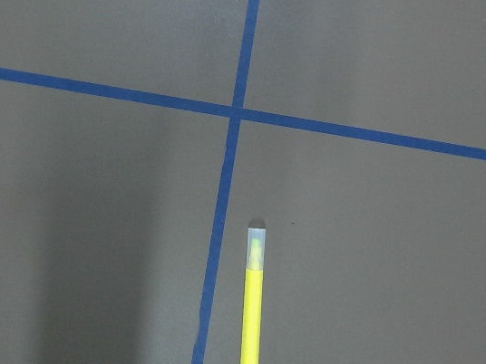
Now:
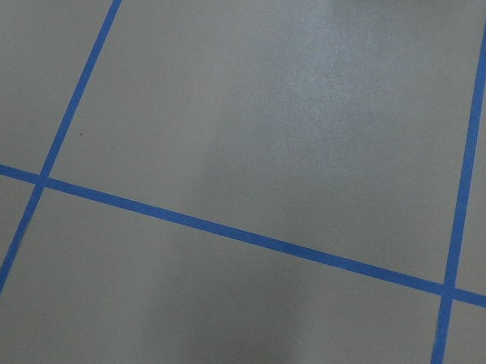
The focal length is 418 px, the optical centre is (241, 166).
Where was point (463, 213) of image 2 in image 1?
[253, 34]
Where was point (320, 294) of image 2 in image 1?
[110, 129]
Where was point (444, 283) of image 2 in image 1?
[234, 106]
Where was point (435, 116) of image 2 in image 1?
out of view
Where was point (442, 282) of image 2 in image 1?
[231, 104]
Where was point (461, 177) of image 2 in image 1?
out of view
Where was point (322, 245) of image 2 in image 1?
[109, 80]
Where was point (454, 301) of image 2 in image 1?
[243, 122]
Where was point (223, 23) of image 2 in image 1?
out of view
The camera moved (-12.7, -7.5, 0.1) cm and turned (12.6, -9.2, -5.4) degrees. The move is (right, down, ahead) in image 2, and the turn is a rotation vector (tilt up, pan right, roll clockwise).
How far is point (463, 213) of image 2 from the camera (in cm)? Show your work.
Match in image 1: (253, 34)
Lens distortion: small
Corrected for the turn = (253, 34) rotated by (-12.6, 9.2, 5.4) degrees = (327, 133)
Parallax in x = 327 - 463 = -136 px
Pixels from centre = 327 - 241 = 86 px
Depth = (focal length * move right - pixels from centre * move ahead) / parallax = (418 * (-12.7) - 86 * 0.1) / (-136) = (-5308.6 - 8.6) / (-136) = -5317.2 / (-136) = 39.1 cm
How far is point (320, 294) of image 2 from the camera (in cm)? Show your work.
Match in image 1: (110, 129)
Lens distortion: small
Corrected for the turn = (110, 129) rotated by (-12.6, 9.2, 5.4) degrees = (180, 212)
Parallax in x = 180 - 320 = -140 px
Pixels from centre = 180 - 241 = -61 px
Depth = (focal length * move right - pixels from centre * move ahead) / parallax = (418 * (-12.7) - (-61) * 0.1) / (-140) = (-5308.6 - (-6.1)) / (-140) = -5302.5 / (-140) = 37.9 cm
